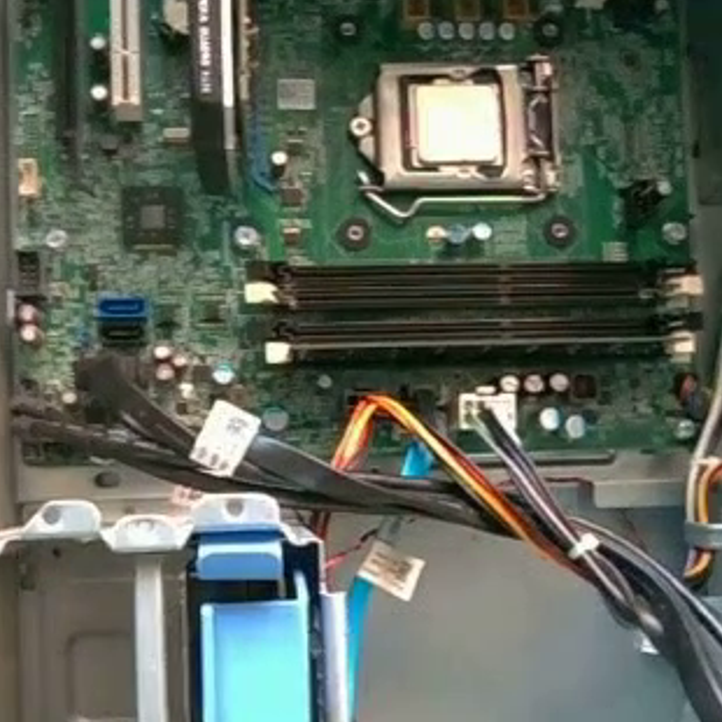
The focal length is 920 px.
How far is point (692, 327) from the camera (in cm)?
32.0
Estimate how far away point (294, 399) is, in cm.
32.4
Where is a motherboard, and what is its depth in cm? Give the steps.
Location: (350, 138)
Endpoints: (17, 174), (688, 174)
Apparent size = 688 - 17 = 671 px
True size: about 24.2 cm
Distance = focal length * true size / apparent size = 920 * 24.2 / 671 = 33.2 cm
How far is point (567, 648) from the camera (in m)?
0.350
